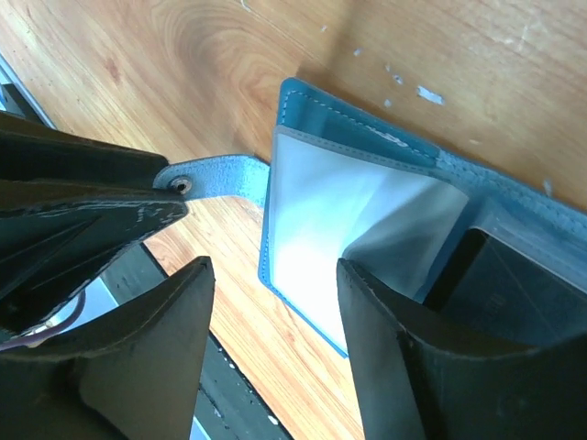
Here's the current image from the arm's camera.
(1) Give me the direct distance from the spot at pixel [193, 282] to the point at [520, 284].
Solution: around 85 millimetres
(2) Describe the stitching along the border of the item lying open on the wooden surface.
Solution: A line of small, evenly spaced stitches runs along its blue edge.
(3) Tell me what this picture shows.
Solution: A dark gripper is positioned over an open blue wallet with clear pockets and a snap strap, lying on a scratched wooden surface.
(4) Is the separation between the point at [520, 284] and the camera under 40 millimetres? Answer yes or no.
Solution: no
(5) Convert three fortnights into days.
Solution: 42 days
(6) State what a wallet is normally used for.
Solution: It is used for carrying money and cards.
